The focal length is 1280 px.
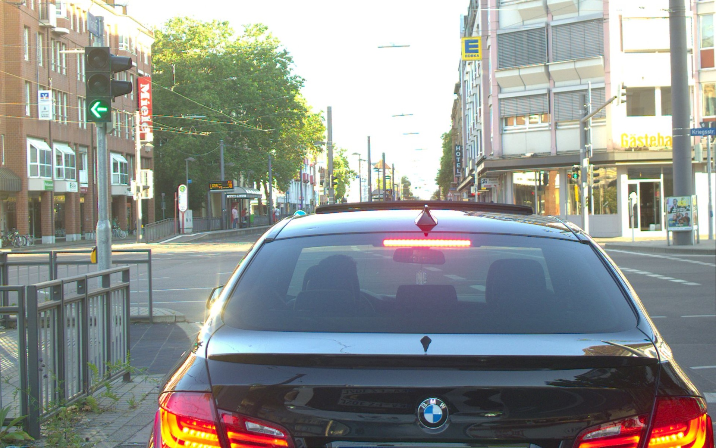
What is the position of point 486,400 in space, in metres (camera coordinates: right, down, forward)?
(0.34, 0.46, 3.28)

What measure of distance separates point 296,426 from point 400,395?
0.94 ft

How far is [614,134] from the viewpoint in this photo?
5657 cm

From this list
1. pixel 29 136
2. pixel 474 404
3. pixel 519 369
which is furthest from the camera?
pixel 29 136

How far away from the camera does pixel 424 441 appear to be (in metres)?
3.28

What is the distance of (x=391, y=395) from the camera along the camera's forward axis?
3350 mm

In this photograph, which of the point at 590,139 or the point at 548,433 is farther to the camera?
the point at 590,139

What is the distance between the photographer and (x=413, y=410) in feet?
10.7

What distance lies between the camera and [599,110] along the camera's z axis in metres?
53.6

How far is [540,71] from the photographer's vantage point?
5910cm

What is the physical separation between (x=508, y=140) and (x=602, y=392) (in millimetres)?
58079

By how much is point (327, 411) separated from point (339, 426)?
11 cm

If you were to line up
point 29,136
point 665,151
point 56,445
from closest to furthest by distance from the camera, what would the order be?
point 56,445 < point 665,151 < point 29,136

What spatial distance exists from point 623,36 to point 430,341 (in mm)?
53950

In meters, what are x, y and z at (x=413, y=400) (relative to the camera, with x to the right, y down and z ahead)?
(0.15, 0.46, 3.29)

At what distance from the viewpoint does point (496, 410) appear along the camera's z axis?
3282 mm

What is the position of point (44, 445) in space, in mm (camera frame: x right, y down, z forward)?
(-1896, 1369, 7788)

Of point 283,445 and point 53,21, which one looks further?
point 53,21

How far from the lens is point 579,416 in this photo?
3277 millimetres

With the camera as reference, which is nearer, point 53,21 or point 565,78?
point 565,78

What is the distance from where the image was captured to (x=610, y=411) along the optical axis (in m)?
3.28

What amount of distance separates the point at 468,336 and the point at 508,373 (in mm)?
554

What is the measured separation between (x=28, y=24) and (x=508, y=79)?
3074 cm
